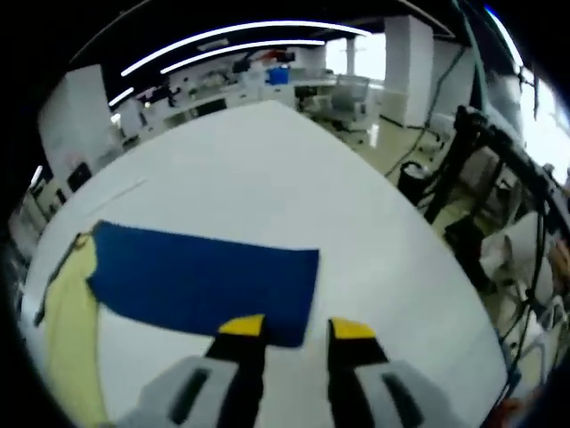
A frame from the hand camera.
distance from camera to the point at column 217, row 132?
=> Approx. 47.9 centimetres.
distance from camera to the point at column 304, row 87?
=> Approx. 238.0 centimetres.
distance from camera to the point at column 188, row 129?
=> Approx. 59.8 centimetres.
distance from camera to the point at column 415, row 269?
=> Approx. 14.8 centimetres.
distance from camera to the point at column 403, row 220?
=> Approx. 19.0 centimetres.
